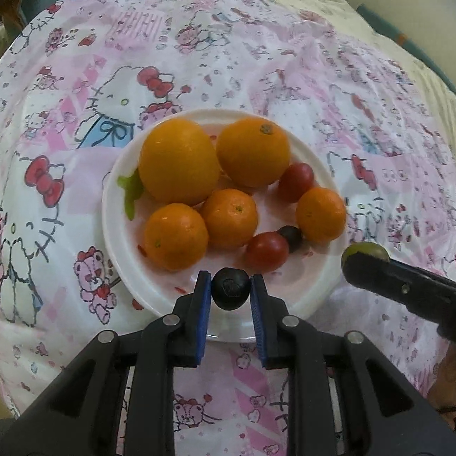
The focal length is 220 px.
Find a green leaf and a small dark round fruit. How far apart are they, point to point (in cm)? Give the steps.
Green leaf: at (131, 193), depth ≈ 14.8 cm
Small dark round fruit: at (230, 288), depth ≈ 11.4 cm
Gap across the image ≈ 9.4 cm
Depth gap = 14.8 - 11.4 = 3.4 cm
Distance = √(gap across the image² + depth gap²) = √(9.4² + 3.4²) = 10.0 cm
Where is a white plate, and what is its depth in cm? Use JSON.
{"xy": [112, 218], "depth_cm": 13.1}
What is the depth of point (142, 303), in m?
0.113
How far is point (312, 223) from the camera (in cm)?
15.6
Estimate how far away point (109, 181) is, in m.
0.137
